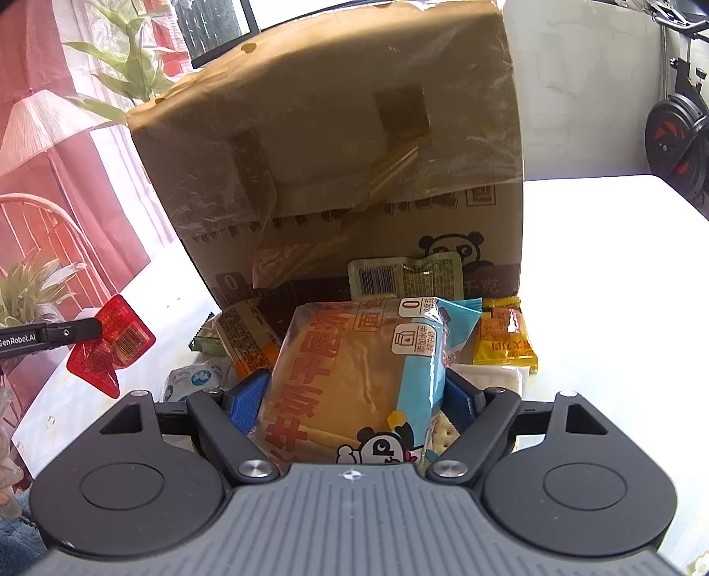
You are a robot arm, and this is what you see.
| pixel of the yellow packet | 504,339 |
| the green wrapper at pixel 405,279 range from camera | 243 mm |
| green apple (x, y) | not in the image |
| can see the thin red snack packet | true |
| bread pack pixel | 355,377 |
